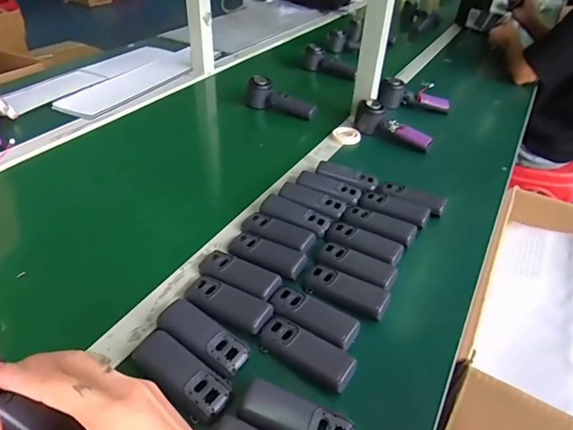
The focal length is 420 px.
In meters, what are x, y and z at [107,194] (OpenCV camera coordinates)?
(-0.529, -0.061, 1.226)

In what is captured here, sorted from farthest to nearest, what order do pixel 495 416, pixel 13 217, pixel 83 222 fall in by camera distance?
pixel 83 222 > pixel 13 217 > pixel 495 416

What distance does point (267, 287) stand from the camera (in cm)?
49.1

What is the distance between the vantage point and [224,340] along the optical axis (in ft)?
1.440

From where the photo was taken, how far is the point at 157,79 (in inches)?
40.39

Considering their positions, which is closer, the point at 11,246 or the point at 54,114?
the point at 54,114

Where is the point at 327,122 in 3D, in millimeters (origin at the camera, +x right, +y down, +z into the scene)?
(103, -235, 1057)

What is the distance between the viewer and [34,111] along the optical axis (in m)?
0.846

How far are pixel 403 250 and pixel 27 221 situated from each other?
103.3 cm

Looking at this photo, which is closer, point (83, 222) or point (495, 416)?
point (495, 416)

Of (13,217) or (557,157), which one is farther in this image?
(557,157)

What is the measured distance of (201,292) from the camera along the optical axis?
0.489 meters

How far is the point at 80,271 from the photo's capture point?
125.5cm

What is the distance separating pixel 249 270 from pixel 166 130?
0.787 m

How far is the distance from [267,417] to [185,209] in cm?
99.8

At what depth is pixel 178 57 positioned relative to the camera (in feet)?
3.554

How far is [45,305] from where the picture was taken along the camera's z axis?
1194mm

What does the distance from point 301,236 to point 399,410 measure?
0.286 m

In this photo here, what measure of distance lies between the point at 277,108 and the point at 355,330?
57.4 cm

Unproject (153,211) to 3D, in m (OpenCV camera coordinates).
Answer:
(-0.415, -0.011, 1.293)

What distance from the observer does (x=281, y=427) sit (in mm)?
373

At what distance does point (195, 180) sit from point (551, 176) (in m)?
1.130

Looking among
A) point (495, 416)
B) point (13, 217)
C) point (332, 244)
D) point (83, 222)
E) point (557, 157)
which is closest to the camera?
point (495, 416)
